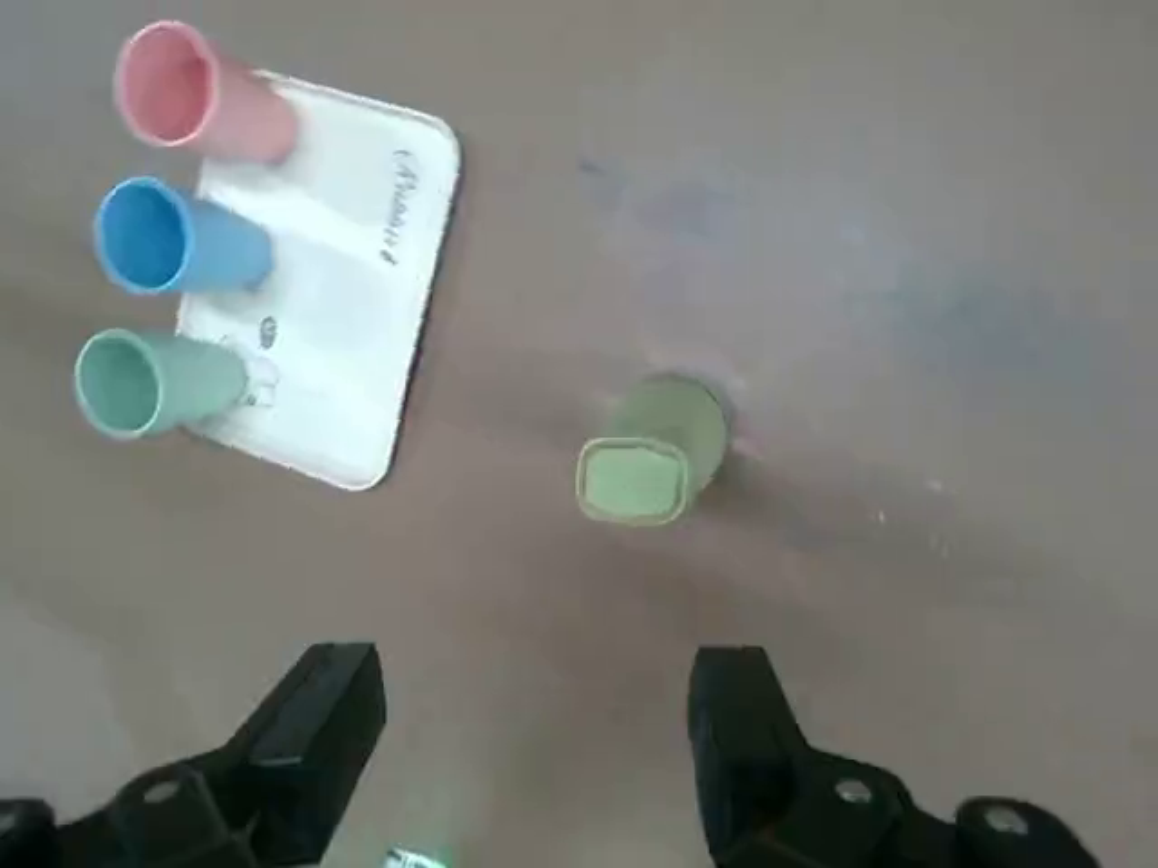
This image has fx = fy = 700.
<question>Is it true that the tray at (355, 208) is anywhere but the right half of the image?</question>
<answer>yes</answer>
<question>Laying a cloth over one half of the frame, right or left, which half leaves the blue cup at (163, 239) uncovered?</question>
<answer>right</answer>
